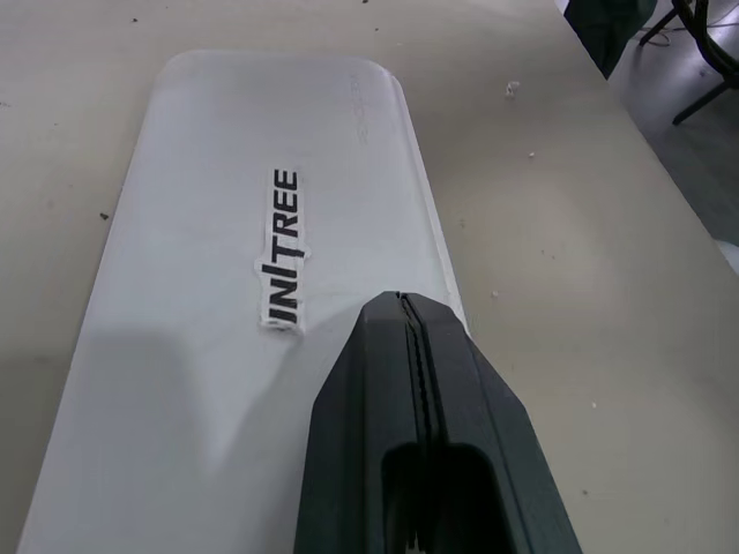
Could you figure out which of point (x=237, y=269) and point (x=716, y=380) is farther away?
Point (x=716, y=380).

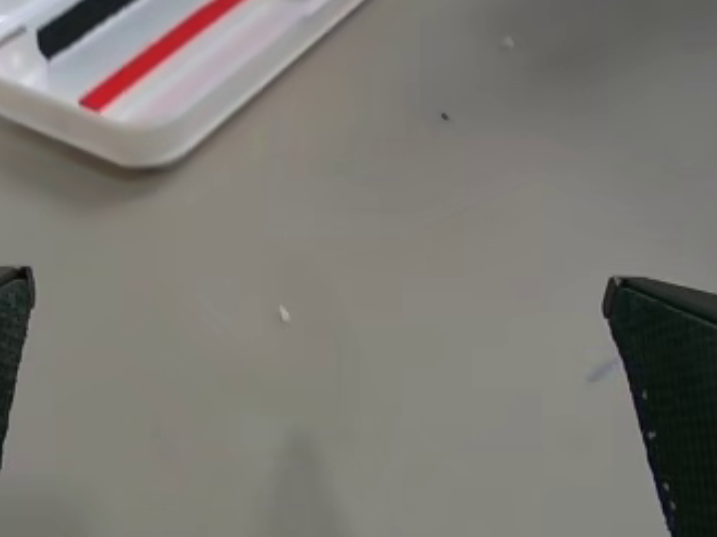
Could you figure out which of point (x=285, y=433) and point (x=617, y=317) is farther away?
Point (x=285, y=433).

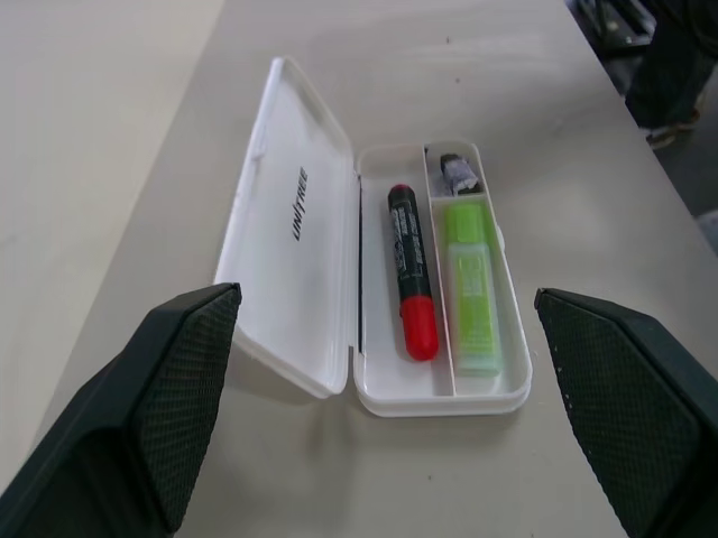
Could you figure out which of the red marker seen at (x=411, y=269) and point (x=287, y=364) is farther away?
The red marker seen at (x=411, y=269).

